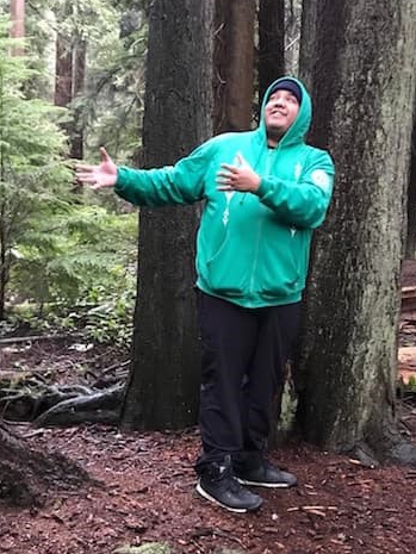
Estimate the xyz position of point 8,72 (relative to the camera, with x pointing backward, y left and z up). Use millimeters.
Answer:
(-7176, 1768, 1818)

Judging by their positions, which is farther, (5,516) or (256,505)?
(256,505)

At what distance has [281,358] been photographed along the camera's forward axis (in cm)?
431

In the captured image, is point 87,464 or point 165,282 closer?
point 87,464

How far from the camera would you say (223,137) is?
14.1 feet

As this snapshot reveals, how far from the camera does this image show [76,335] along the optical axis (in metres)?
8.18

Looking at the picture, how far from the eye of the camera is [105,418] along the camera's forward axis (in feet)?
18.4

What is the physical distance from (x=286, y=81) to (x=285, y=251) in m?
0.86

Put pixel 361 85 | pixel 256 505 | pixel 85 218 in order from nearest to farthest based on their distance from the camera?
pixel 256 505, pixel 361 85, pixel 85 218

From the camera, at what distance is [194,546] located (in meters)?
3.56

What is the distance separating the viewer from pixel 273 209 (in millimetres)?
3793

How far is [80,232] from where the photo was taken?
321 inches

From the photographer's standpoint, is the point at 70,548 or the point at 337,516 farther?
the point at 337,516

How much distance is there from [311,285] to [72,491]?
2.09m

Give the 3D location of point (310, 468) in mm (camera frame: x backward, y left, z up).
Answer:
(-4704, -592, -1113)

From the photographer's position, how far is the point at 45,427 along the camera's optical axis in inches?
216

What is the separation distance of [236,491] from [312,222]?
1.40 meters

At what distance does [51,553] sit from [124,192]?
1825 mm

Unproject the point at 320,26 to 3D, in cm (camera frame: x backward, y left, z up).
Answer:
(-517, -70, 157)

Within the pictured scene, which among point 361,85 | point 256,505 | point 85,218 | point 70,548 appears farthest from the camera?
point 85,218

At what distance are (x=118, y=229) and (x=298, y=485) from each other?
4.54 m

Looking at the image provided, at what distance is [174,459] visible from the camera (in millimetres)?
4782

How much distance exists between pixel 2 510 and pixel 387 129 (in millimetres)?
3161
